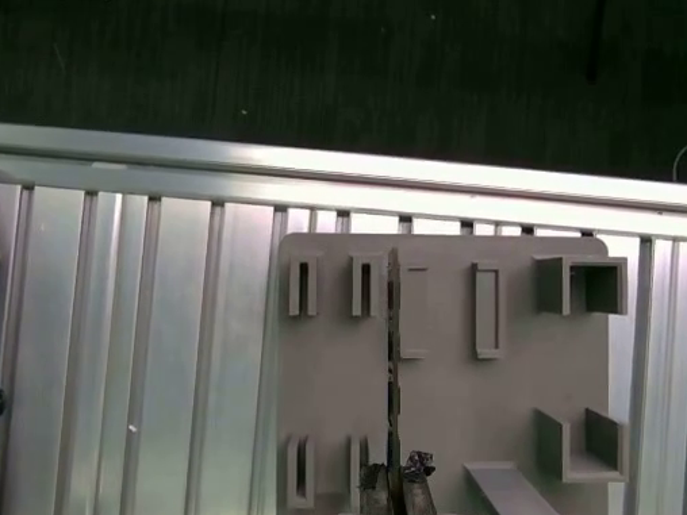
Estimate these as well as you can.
(1) Is the distance from the camera to the spot at pixel column 80, row 325 smaller than the distance from the camera to the spot at pixel column 365, row 69? Return JSON.
Solution: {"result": true}
(2) I'd like to know which is nearer the camera: the spot at pixel column 661, row 477 or the spot at pixel column 334, row 53. Return JSON.
Solution: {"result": "spot at pixel column 661, row 477"}
(3) Taking 800 millimeters as the threshold, is the spot at pixel column 187, row 223 beyond it from the camera? Return JSON.
Solution: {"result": false}
(4) Check if the spot at pixel column 445, row 491 is closer to camera than the spot at pixel column 26, row 35. Return JSON.
Solution: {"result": true}
